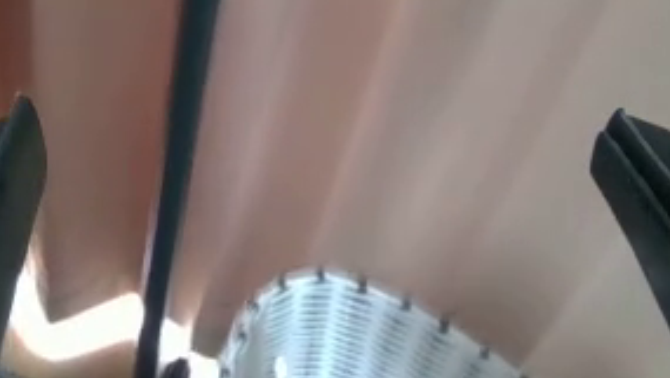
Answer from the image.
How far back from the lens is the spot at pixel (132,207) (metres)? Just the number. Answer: 0.815
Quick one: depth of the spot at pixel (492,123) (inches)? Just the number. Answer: 27.3
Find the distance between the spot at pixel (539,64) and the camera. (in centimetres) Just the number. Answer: 64.2
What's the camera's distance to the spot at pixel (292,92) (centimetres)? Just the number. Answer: 68.9
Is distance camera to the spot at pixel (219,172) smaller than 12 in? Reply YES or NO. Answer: NO
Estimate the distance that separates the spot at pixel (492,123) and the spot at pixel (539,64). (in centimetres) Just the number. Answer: 7.2
